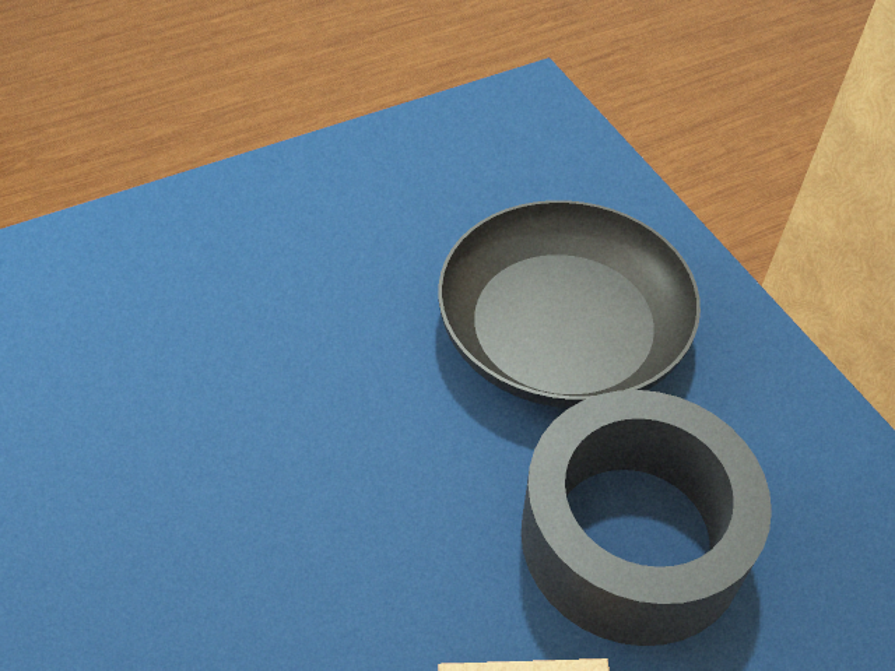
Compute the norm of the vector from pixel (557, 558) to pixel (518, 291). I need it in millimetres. about 193 mm
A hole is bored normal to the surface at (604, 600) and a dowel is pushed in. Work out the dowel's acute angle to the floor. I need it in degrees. about 0°
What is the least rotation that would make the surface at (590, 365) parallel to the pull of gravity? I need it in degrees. about 90°
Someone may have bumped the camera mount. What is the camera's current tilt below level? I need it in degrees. about 52°
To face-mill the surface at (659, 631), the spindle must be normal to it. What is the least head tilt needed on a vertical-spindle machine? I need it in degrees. about 90°
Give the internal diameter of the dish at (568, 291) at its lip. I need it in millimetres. about 140 mm
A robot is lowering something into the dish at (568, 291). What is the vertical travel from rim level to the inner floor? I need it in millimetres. about 25 mm
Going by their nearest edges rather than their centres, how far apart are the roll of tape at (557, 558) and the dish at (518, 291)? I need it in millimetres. about 9 mm
